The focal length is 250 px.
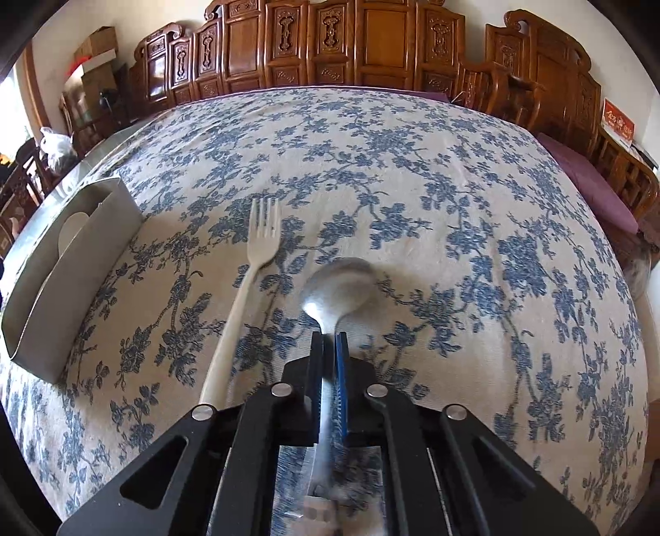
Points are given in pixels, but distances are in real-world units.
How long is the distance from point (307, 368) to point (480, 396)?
0.317 ft

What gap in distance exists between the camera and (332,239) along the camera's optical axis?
0.583 ft

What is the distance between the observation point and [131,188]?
26.2cm

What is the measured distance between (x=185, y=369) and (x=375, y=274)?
0.129 meters

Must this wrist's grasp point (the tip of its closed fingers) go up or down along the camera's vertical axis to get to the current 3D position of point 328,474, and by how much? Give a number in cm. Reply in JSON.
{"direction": "down", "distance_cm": 5.6}

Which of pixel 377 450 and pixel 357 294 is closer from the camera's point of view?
pixel 377 450

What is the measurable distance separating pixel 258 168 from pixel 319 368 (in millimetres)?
224

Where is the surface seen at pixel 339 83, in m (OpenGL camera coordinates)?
(0.051, 0.891, -0.912)

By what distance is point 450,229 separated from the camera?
0.181 metres

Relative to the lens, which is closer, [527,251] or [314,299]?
[314,299]

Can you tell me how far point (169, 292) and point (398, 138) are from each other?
0.303m

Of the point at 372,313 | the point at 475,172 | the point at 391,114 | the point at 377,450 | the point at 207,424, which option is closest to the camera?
the point at 207,424

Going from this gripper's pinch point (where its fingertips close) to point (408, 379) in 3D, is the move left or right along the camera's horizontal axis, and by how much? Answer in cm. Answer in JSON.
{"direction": "right", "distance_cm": 4.0}

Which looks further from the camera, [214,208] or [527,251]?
[214,208]

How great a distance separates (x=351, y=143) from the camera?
269mm

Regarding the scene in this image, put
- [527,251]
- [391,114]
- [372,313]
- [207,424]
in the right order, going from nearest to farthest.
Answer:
[207,424] < [372,313] < [527,251] < [391,114]

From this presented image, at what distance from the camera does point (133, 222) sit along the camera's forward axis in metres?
0.194

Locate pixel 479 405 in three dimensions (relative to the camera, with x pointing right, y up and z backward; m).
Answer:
(0.081, -0.068, -0.106)

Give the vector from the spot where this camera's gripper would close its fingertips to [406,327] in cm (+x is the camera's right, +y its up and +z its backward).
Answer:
(4.3, 0.9, -0.8)

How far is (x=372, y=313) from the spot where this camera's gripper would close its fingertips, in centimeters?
3.2

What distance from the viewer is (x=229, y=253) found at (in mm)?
176

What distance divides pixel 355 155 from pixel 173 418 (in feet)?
0.904

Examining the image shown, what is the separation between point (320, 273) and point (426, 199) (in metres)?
0.122

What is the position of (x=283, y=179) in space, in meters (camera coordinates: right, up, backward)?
(-0.043, 0.095, -0.228)

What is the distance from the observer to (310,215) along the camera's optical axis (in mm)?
195

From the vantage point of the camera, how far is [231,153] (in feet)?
0.892

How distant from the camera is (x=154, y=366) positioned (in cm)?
12.5
